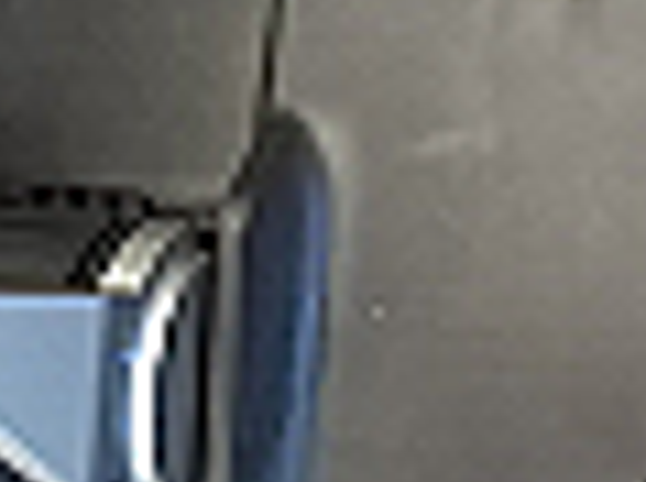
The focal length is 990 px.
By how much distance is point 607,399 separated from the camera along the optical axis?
38.4 cm

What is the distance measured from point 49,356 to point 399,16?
201 millimetres

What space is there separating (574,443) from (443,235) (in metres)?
0.096

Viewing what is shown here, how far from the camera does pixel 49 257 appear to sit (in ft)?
1.241

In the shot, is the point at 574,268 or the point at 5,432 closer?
the point at 5,432

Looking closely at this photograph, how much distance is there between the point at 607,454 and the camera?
383 millimetres

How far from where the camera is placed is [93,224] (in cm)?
39.3

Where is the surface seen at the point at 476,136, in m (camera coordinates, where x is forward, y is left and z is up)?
(0.404, -0.062, 0.043)

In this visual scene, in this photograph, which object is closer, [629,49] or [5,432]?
[5,432]

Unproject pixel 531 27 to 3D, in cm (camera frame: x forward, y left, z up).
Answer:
(40.3, -8.4, 8.7)

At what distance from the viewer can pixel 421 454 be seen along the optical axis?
398mm

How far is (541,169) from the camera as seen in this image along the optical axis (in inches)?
15.64

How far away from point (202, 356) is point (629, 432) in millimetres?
167

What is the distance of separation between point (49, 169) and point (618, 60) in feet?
0.898

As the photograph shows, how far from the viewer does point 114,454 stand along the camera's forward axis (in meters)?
0.355

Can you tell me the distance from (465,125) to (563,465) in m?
0.140

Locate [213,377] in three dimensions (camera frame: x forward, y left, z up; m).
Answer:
(0.388, 0.043, -0.054)

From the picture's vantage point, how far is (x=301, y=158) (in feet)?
1.344

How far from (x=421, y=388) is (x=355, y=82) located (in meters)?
0.131

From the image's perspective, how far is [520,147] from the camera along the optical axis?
400 mm

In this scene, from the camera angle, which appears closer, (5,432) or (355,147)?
(5,432)
